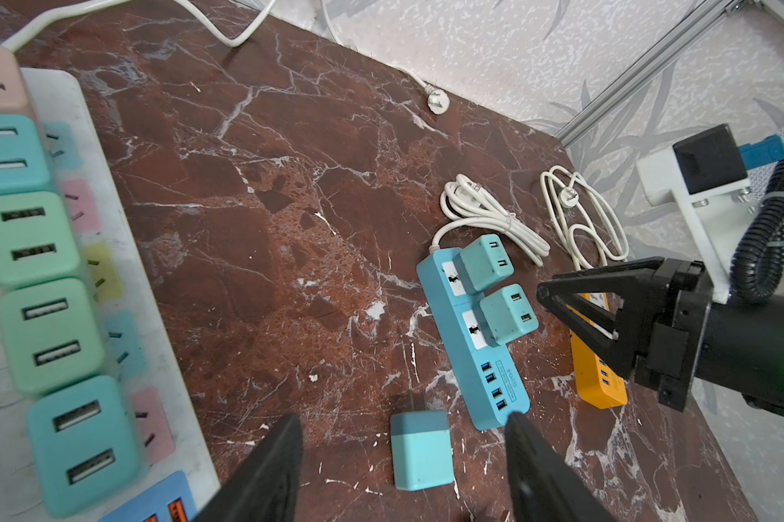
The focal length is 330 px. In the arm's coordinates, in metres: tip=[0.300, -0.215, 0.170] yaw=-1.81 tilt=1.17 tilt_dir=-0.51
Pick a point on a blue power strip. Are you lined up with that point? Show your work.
Blue power strip: pixel (494, 391)
Going straight down, the gripper lands at: (270, 465)
Gap right in the picture ≈ 0.174 m
Gap up in the picture ≈ 0.056 m
Picture right, in the arm's axes = (cos(yaw), sin(yaw)) = (cos(-1.81), sin(-1.81)) = (-0.237, -0.972)
Picture up, in the arm's axes = (-sin(yaw), cos(yaw)) = (0.972, -0.237)
Move = gap right * picture right + gap up * picture up = 0.174 * (-0.237, -0.972) + 0.056 * (0.972, -0.237) = (0.013, -0.182) m
New position = tip + move = (0.300, -0.215) + (0.013, -0.182) = (0.313, -0.397) m
Length of the move = sqrt(0.013^2 + (-0.182)^2) = 0.182 m
Lined up (within 0.02 m)? 0.182 >= 0.02, so no
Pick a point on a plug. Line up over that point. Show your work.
Plug: pixel (81, 432)
Going straight down, the gripper lands at: (270, 465)
Gap right in the picture ≈ -0.086 m
Gap up in the picture ≈ 0.003 m
Picture right, in the arm's axes = (cos(yaw), sin(yaw)) = (cos(-1.81), sin(-1.81)) = (-0.237, -0.972)
Picture up, in the arm's axes = (-sin(yaw), cos(yaw)) = (0.972, -0.237)
Move = gap right * picture right + gap up * picture up = -0.086 * (-0.237, -0.972) + 0.003 * (0.972, -0.237) = (0.023, 0.083) m
New position = tip + move = (0.300, -0.215) + (0.023, 0.083) = (0.323, -0.132) m
Length of the move = sqrt(0.023^2 + 0.083^2) = 0.086 m
Lined up before moving (within 0.02 m)? 0.086 >= 0.02, so no
